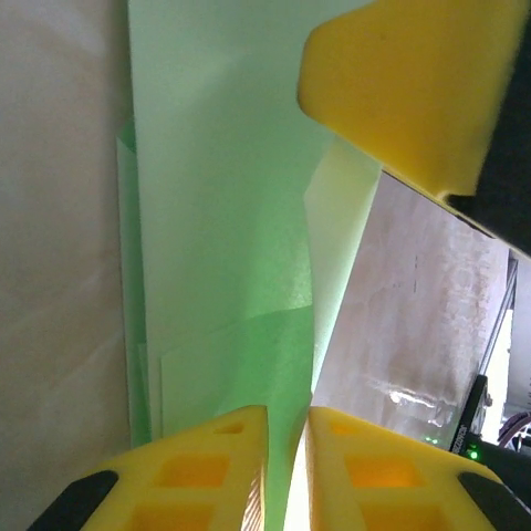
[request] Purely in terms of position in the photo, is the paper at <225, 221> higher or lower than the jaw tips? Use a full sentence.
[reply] In the photo, the paper at <225, 221> appears higher than the jaw tips.
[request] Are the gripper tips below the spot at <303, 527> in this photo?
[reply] No.
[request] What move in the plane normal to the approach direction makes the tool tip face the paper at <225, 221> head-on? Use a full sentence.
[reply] The sideways and vertical offset from the gripper's axis to the paper at <225, 221> is 0.014 m to the left and 0.038 m up.
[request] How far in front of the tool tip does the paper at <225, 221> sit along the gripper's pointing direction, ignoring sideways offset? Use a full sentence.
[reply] The fingertips would draw even with the paper at <225, 221> after a forward move of 0.024 m.
